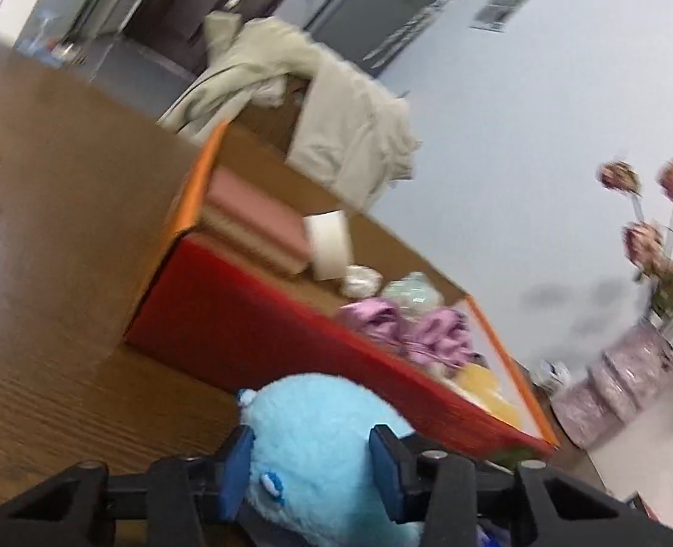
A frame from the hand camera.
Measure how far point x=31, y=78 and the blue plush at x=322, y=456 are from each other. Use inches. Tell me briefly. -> I'd say 17 inches.
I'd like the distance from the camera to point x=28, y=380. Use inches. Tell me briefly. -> Estimated at 6 inches.
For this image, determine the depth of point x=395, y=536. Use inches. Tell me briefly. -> The depth is 5 inches.
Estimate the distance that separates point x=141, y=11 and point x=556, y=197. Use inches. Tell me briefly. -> 163 inches
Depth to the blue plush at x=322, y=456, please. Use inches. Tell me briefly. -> I'd estimate 5 inches.
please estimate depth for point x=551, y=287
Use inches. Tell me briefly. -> 39 inches, roughly.
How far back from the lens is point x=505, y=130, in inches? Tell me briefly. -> It's 56 inches away.
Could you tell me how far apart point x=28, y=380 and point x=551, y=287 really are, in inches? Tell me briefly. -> Estimated: 41 inches.
